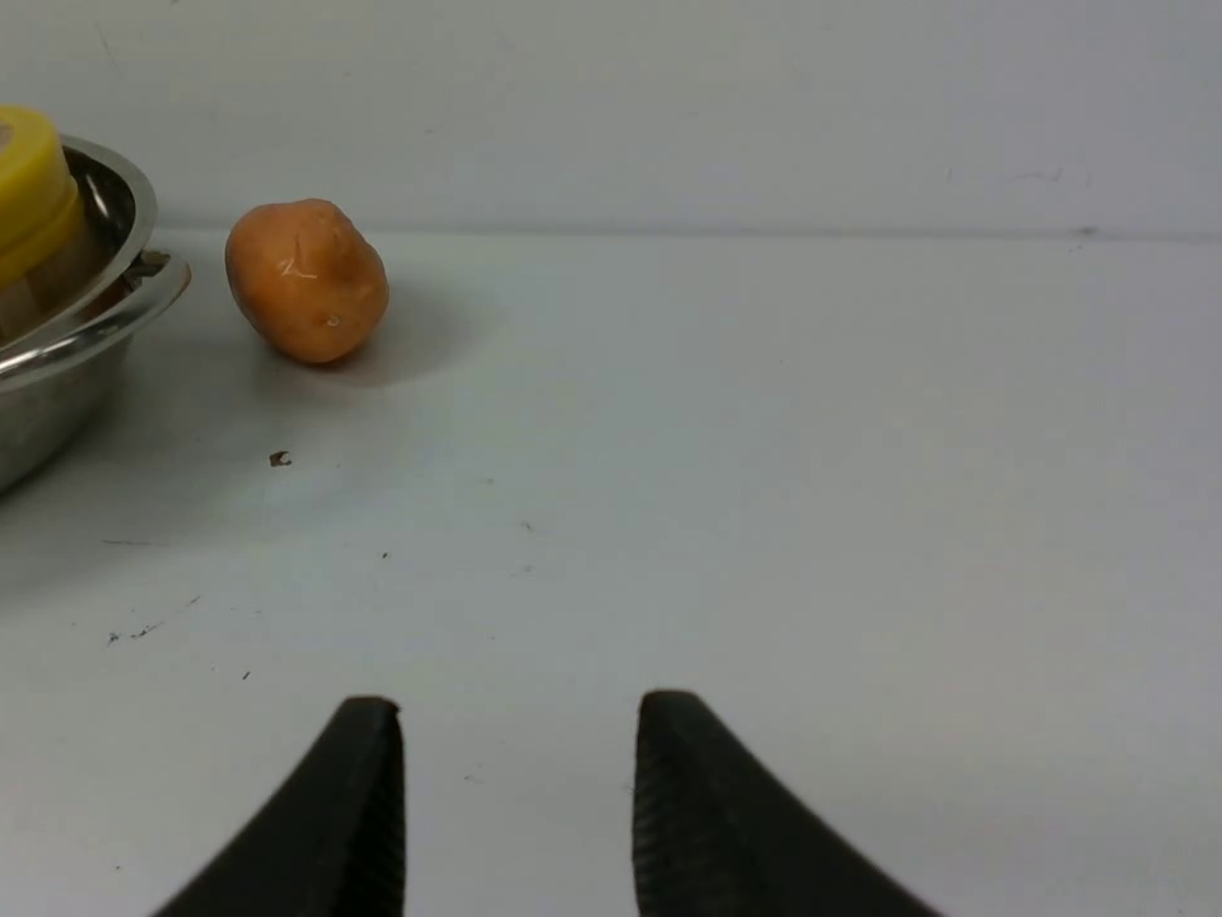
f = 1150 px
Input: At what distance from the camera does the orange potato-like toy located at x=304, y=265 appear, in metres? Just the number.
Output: 0.444
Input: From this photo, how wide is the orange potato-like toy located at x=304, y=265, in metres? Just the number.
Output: 0.070
